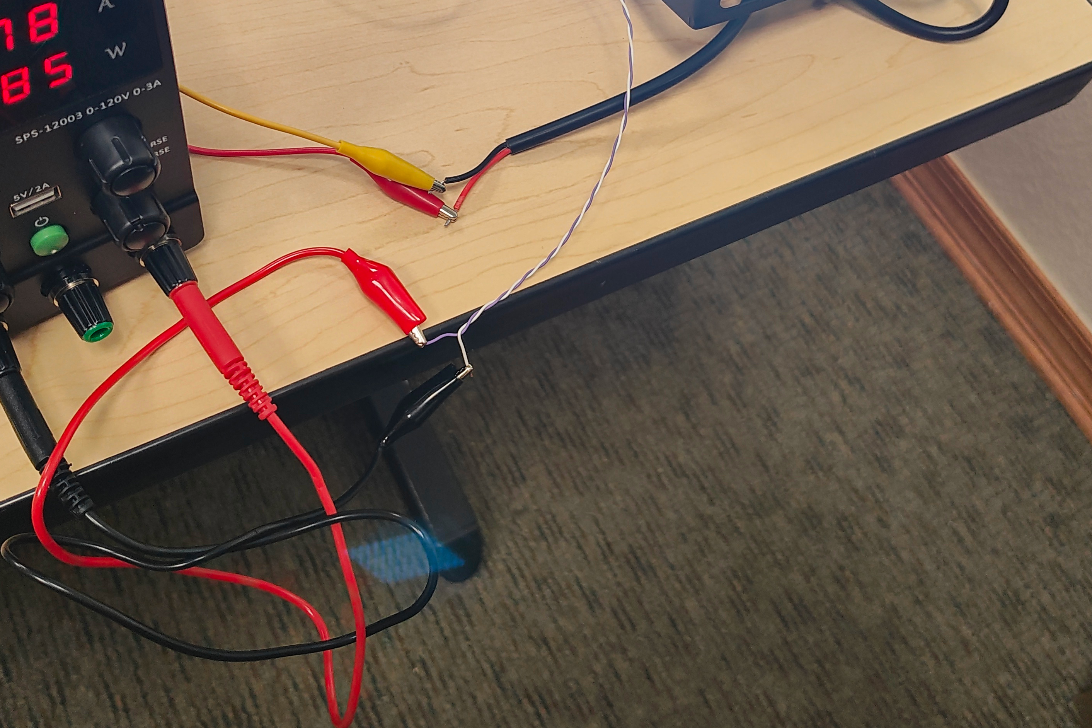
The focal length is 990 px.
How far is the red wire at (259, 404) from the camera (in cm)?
30.9
